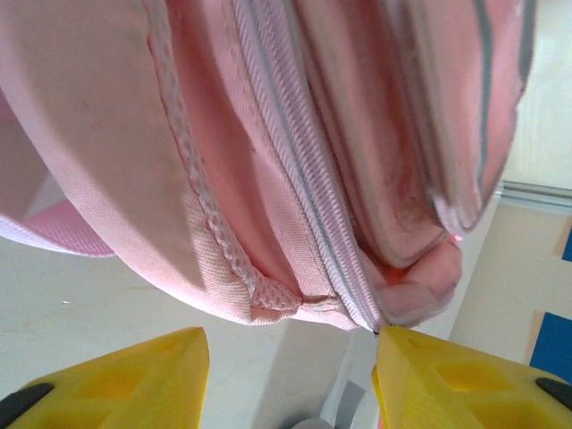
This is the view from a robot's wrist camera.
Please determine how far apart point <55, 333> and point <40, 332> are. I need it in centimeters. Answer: 0.5 cm
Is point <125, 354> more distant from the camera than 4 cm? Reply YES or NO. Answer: YES
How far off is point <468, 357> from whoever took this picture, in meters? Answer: 0.072 m
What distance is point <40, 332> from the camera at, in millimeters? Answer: 124 mm
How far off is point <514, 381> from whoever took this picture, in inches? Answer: 2.5 in
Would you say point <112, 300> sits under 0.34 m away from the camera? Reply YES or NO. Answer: YES
